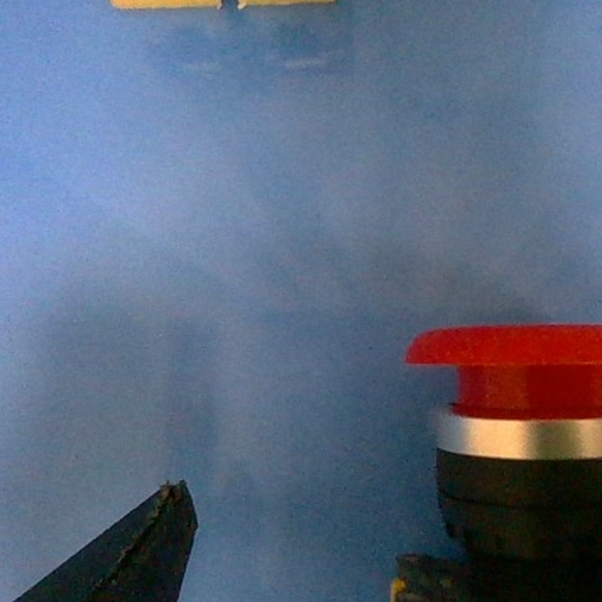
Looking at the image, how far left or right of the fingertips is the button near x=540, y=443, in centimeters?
Right: 1.1 cm.
